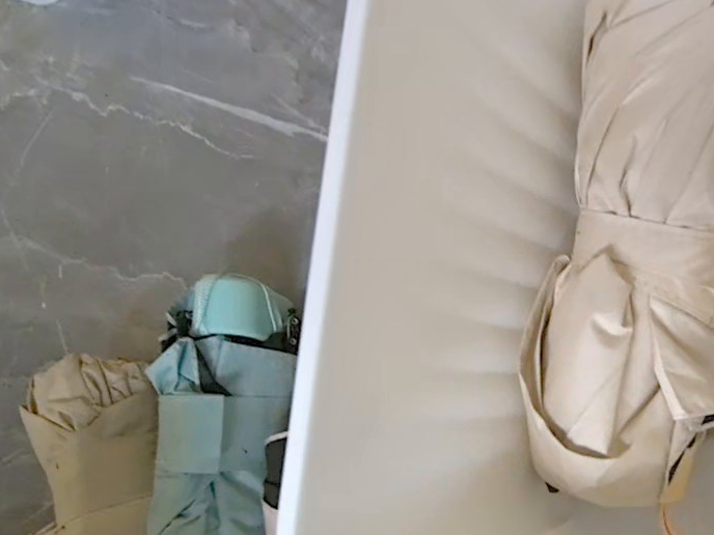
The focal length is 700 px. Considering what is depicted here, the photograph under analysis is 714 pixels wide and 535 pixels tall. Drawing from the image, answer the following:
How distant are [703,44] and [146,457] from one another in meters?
0.312

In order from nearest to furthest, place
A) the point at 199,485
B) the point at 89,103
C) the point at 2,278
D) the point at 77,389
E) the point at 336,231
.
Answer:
the point at 336,231
the point at 199,485
the point at 77,389
the point at 89,103
the point at 2,278

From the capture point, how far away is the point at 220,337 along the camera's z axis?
33.7 centimetres

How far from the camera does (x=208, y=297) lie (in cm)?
33.8

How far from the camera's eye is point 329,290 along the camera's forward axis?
18.6 centimetres

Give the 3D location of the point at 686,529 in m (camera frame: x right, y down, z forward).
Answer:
(0.127, 0.095, 0.242)

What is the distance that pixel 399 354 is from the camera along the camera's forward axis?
0.206 metres

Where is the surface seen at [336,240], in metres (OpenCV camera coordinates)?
(-0.003, -0.006, 0.187)

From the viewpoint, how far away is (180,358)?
0.335 metres

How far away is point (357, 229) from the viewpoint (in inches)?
7.54

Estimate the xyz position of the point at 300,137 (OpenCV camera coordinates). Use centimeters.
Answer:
(-2.3, -5.9, 39.5)

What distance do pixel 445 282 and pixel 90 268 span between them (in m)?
0.314

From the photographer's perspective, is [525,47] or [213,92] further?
[213,92]

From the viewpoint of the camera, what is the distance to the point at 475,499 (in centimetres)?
23.5

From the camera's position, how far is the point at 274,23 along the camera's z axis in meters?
0.415

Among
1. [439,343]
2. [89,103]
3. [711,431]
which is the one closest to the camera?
[439,343]

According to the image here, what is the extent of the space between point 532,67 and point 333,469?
141mm

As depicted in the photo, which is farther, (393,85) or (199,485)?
(199,485)

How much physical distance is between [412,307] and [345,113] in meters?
0.053

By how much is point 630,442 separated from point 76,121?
40.0 centimetres

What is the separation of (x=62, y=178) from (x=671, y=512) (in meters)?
0.407

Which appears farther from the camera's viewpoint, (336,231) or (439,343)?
(439,343)

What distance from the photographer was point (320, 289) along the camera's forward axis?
0.611 ft
